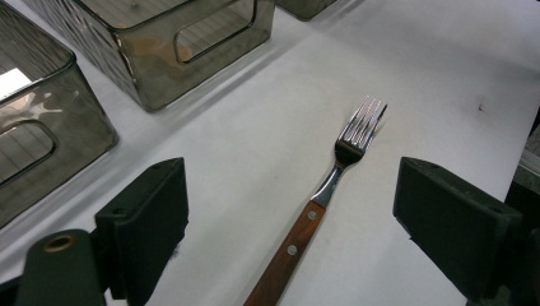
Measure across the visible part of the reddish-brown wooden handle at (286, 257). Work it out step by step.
Actual size ~ 1.5 cm
Edge pixels: (276, 251), (297, 264)
Size in pixels = sqrt((297 - 276)**2 + (264 - 251)**2) = 25 px
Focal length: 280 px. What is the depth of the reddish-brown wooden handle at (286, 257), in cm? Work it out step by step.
Distance from the camera = focal length * actual size / size in pixels = 280 * 1.5 / 25 = 16.8 cm
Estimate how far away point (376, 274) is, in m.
0.175
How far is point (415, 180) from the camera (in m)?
0.087
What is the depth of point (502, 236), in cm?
6.2
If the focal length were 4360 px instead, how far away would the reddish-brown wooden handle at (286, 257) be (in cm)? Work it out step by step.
Distance from the camera = focal length * actual size / size in pixels = 4360 * 1.5 / 25 = 261.6 cm
